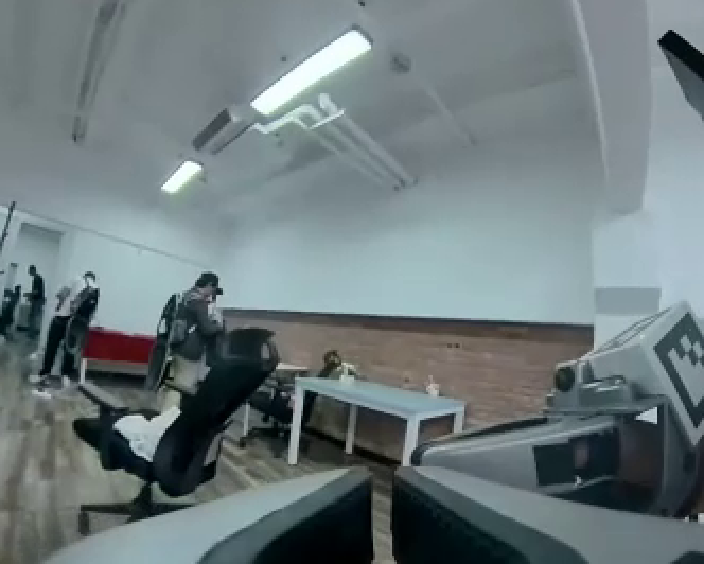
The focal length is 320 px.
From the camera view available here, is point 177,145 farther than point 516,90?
Yes

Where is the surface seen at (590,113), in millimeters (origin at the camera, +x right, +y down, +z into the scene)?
(1867, -1397, 2034)

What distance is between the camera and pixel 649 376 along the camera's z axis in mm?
122

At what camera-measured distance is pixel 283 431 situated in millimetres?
2997

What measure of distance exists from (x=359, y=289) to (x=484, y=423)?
5.765 feet

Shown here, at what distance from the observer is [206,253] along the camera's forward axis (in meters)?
5.455

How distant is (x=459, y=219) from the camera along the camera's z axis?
8.793 feet

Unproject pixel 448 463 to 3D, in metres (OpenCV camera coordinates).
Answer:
(0.044, 0.084, 0.130)

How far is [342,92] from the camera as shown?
2654mm

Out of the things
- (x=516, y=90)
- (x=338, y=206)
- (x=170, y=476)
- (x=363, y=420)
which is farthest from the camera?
(x=338, y=206)

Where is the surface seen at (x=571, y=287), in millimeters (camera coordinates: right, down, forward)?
(1518, 15, 1937)

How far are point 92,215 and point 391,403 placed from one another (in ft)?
17.306

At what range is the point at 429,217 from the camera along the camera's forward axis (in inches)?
114.04

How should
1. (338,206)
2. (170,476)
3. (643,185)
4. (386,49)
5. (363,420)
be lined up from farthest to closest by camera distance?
(338,206)
(363,420)
(386,49)
(643,185)
(170,476)

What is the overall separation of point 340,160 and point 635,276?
329.2 centimetres

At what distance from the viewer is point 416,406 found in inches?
80.20

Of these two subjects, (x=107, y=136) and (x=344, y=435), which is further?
(x=107, y=136)

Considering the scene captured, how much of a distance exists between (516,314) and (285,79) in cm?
242.0

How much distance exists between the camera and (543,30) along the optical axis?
65.69 inches

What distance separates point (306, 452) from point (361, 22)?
348.0 centimetres

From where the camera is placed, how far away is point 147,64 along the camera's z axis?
8.875 feet

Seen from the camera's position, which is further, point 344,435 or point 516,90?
point 344,435

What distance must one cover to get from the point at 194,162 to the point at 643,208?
430.0cm
